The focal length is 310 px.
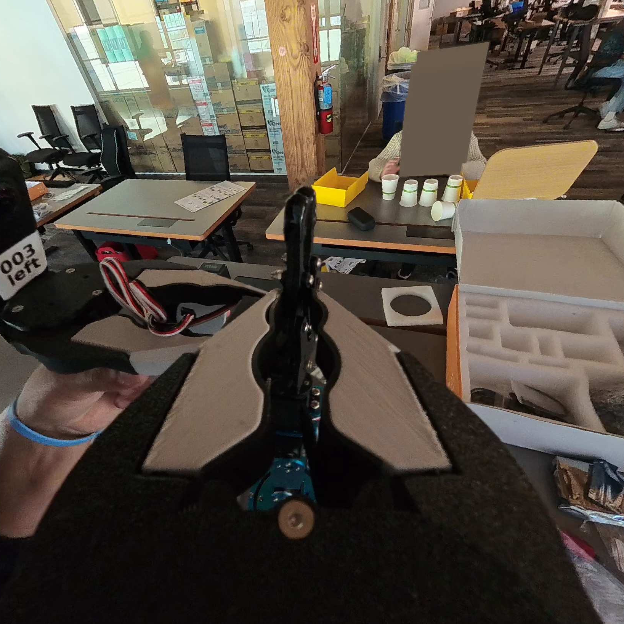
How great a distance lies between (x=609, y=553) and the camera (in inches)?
15.18

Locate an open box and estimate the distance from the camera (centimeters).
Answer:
(528, 337), 56.0 centimeters

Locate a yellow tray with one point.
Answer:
(338, 187)

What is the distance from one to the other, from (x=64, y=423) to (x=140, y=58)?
5306mm

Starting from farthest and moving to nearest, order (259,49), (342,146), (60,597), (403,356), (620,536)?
(342,146), (259,49), (620,536), (403,356), (60,597)

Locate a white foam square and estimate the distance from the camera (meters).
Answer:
(411, 305), 0.734 meters

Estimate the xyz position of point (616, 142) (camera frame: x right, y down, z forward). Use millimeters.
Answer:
(3808, -2095, 4100)

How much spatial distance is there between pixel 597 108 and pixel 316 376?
6962 mm

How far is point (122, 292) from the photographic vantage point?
179 mm

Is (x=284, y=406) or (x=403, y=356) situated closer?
(x=403, y=356)

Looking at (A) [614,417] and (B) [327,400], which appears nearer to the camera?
(B) [327,400]

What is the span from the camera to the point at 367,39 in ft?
14.616

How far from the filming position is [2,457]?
21.6cm

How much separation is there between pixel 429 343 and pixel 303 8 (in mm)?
2398

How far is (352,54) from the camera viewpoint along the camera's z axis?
12.833 ft

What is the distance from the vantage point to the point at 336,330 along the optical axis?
0.343ft

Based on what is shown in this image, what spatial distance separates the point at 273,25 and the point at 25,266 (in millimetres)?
2667

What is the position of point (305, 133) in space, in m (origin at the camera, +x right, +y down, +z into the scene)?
(-0.054, -1.396, 2.491)

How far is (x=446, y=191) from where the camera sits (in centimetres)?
162.7

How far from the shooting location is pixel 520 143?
14.297ft
